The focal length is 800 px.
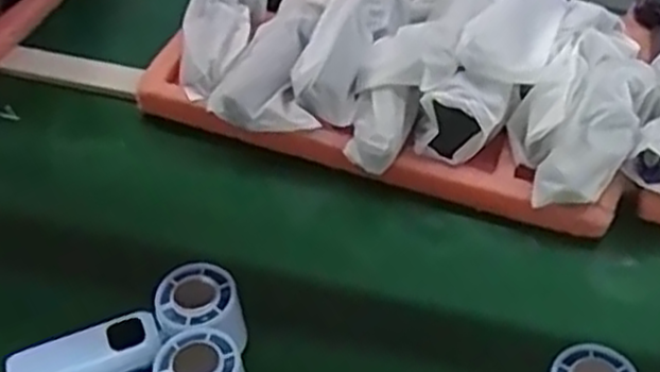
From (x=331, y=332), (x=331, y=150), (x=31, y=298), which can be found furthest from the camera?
(x=331, y=150)

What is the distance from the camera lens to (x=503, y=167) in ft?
2.302

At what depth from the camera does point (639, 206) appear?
70.0 centimetres

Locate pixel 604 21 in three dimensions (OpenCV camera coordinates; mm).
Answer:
(271, -162, 795)

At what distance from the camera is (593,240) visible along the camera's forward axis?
2.243 ft

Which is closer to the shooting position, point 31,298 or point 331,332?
point 331,332

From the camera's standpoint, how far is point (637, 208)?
707mm

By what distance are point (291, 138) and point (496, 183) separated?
18.3 cm

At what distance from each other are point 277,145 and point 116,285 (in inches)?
7.29

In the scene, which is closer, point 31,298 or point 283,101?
point 31,298

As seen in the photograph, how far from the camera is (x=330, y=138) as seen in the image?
71.2 centimetres

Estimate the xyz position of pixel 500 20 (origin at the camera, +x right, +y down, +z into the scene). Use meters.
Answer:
(0.157, -0.152, 0.741)

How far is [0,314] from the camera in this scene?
2.071 ft

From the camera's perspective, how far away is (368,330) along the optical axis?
57.1 centimetres

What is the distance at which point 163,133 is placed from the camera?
2.486 feet

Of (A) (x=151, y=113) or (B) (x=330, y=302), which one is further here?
(A) (x=151, y=113)

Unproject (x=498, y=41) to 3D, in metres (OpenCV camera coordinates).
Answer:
(0.151, -0.129, 0.720)

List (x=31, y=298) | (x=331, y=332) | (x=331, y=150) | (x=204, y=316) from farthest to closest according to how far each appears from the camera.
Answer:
(x=331, y=150) > (x=31, y=298) > (x=331, y=332) > (x=204, y=316)

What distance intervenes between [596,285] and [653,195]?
95 mm

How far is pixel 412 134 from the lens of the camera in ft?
2.359

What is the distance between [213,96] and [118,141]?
12.8 centimetres

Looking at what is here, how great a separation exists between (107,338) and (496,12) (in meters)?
0.459

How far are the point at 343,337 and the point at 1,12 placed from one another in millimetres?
491
